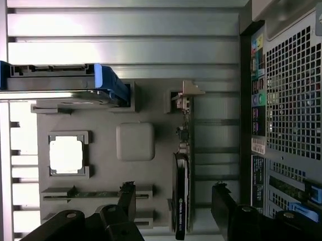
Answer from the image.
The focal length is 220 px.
Q: The spot at pixel <38, 240> and the gpu at <182, 156>: how much farther off is the second one?
A: Estimated 0.162 metres.
Q: How much greater is the camera distance to the spot at pixel <44, 115> than to the spot at pixel <97, 98>?
A: 0.128 metres, approximately.
Q: what depth is the spot at pixel <7, 205> at
A: Roughly 0.311 metres.
Q: Depth to the spot at pixel <273, 42>, please.
A: It's 0.240 metres away.
